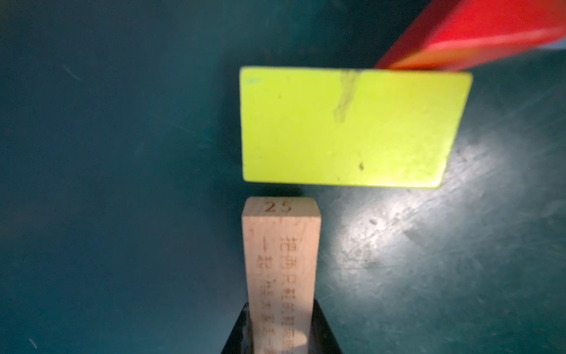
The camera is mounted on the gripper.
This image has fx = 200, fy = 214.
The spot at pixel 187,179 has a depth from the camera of 0.08 m.
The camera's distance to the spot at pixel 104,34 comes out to 0.06 m.
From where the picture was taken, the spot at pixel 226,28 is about 0.06 m away.
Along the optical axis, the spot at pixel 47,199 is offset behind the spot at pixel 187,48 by 0.02 m.
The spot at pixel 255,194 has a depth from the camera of 0.08 m.
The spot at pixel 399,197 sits 0.07 m from the camera.
